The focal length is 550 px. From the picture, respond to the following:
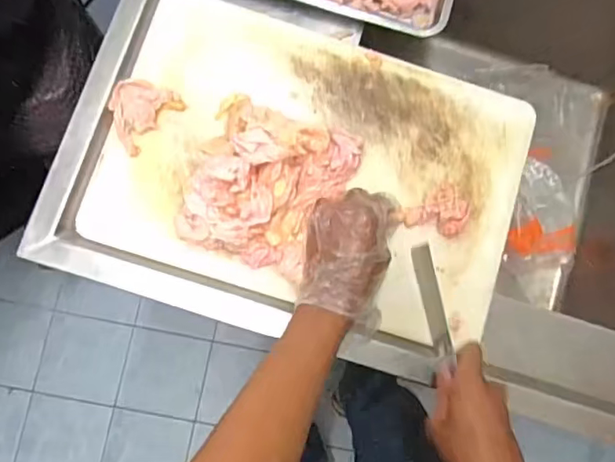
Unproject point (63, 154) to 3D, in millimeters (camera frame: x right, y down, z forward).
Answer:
(-255, -79, 580)

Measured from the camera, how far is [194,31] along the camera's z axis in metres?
0.62

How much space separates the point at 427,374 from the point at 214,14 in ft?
1.51

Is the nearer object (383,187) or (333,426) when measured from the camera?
(383,187)

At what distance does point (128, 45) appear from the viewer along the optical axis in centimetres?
60.6

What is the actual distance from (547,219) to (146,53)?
0.68 m

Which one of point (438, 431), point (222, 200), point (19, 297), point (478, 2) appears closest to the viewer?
point (438, 431)

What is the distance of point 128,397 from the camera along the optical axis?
4.387 feet

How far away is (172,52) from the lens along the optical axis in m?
0.61

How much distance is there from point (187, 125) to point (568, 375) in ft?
1.67

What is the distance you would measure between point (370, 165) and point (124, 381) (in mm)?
983

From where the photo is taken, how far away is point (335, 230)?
512 millimetres

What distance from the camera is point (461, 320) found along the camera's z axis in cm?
58.6

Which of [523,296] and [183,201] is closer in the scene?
[183,201]

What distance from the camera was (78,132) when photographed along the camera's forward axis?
583 millimetres

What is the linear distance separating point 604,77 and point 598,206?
225 mm

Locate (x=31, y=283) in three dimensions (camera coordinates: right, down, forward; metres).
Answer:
(-0.660, 0.126, 1.326)

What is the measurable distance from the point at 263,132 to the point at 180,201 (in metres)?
0.12

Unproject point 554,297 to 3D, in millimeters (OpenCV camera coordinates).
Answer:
(408, 110, 903)

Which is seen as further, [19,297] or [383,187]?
[19,297]

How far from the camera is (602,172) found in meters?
0.90

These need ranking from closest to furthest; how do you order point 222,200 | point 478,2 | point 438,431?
1. point 438,431
2. point 222,200
3. point 478,2

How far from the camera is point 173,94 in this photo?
59.6 cm
